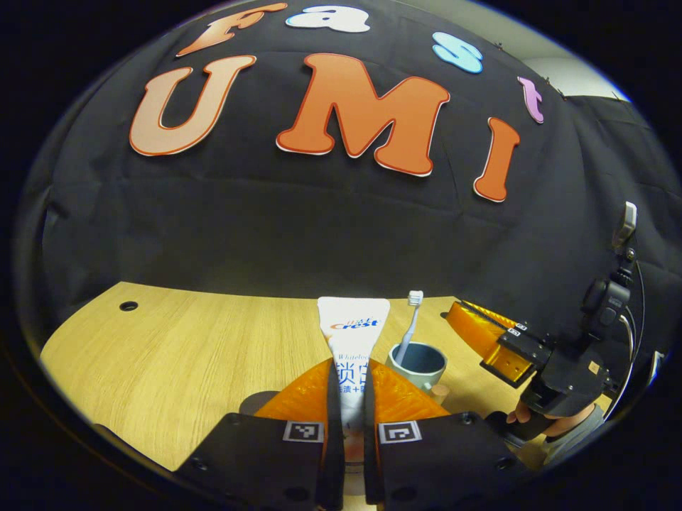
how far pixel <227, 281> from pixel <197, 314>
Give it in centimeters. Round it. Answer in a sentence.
Pixel <227, 281> and pixel <197, 314> sit about 13 centimeters from each other.
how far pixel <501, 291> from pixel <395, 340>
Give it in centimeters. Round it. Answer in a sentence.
Pixel <501, 291> and pixel <395, 340> sit about 58 centimeters from each other.
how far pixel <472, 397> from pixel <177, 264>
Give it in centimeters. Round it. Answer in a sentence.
Pixel <472, 397> and pixel <177, 264> sit about 74 centimeters from each other.
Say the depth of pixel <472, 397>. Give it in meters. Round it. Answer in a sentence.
Pixel <472, 397> sits 0.29 meters from the camera.
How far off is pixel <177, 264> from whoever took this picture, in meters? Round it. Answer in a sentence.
The distance between the lens and pixel <177, 264> is 0.48 meters.
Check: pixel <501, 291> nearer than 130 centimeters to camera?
Yes.
